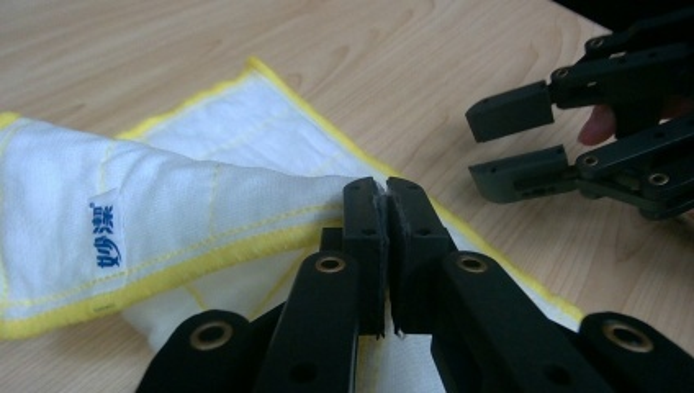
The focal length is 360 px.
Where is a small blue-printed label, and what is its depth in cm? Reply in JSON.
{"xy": [107, 228], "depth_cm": 13.1}
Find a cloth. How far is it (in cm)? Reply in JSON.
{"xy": [218, 187], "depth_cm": 13.2}
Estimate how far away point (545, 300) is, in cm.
17.4
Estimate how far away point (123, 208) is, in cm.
13.3
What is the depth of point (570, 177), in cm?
14.8
